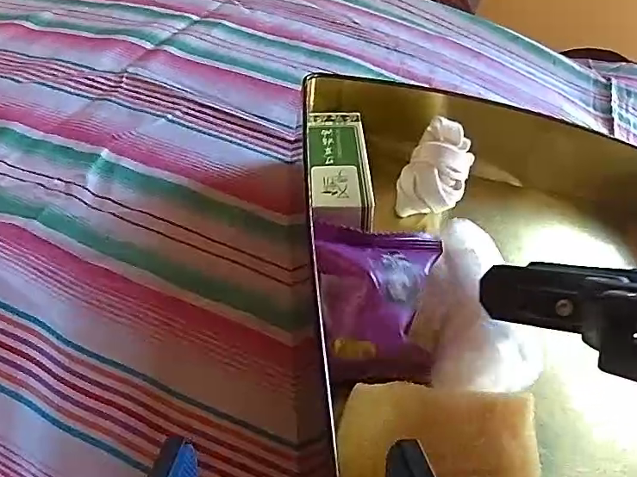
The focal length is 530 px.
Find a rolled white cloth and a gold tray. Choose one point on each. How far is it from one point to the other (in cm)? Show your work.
Rolled white cloth: at (435, 178), depth ~ 23.2 cm
Gold tray: at (628, 441), depth ~ 21.0 cm
Gap in the image plane ~ 15.5 cm
Depth gap = 23.2 - 21.0 = 2.2 cm
Straight-line distance = sqrt(gap in the image plane**2 + depth gap**2) = sqrt(15.5**2 + 2.2**2) = 15.7 cm
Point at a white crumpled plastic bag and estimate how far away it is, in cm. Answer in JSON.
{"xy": [478, 326], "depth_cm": 17.6}
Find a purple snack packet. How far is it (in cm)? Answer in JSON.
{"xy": [375, 300], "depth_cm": 18.5}
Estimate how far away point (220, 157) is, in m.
0.271
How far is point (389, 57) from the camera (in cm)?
37.1
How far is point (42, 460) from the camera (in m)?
0.163
